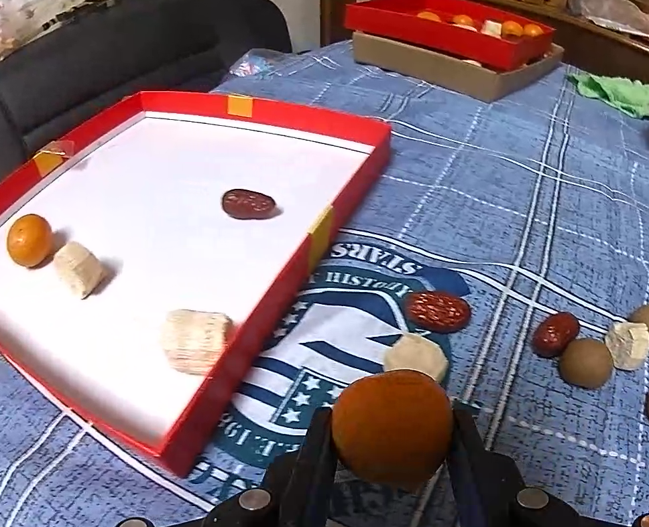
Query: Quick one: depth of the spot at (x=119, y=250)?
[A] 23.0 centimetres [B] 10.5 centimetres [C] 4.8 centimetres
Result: [A] 23.0 centimetres
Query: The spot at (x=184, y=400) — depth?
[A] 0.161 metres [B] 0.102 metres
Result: [A] 0.161 metres
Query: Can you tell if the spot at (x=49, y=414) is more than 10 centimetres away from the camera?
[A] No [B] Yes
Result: [B] Yes
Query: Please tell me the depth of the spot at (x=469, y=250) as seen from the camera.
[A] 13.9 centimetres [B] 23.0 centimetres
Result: [B] 23.0 centimetres
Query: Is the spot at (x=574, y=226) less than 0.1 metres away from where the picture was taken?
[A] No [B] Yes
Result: [A] No
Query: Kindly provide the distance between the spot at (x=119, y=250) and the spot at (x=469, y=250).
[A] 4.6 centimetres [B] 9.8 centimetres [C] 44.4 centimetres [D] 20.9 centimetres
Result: [D] 20.9 centimetres
